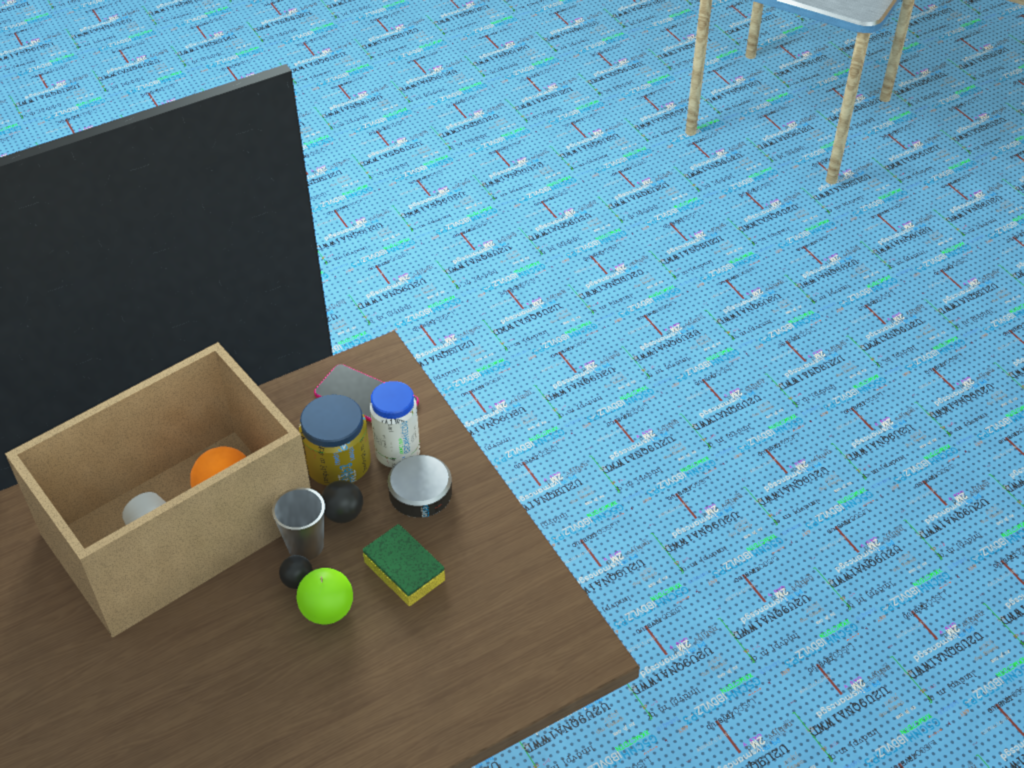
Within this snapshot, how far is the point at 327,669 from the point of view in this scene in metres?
1.686

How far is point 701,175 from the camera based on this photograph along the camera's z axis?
11.179ft

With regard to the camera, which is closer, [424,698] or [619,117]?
[424,698]

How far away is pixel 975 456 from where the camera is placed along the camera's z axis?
281.8 cm

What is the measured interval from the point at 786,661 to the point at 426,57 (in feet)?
6.539

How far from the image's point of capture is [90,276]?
211.9cm

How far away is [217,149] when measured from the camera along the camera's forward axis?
208.4 centimetres

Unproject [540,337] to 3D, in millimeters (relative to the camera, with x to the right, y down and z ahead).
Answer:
(63, -102, 3043)

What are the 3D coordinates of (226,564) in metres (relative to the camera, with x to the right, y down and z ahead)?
(-0.367, 0.232, 1.778)

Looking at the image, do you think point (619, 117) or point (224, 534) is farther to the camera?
point (619, 117)

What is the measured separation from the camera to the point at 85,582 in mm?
1662

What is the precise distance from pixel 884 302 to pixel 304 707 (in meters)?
1.908

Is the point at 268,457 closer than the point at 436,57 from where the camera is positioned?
Yes

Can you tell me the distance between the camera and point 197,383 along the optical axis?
1823 millimetres

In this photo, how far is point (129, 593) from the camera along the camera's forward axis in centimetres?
168.5

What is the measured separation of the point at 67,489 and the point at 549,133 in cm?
201.2

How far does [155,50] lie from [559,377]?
1608 millimetres
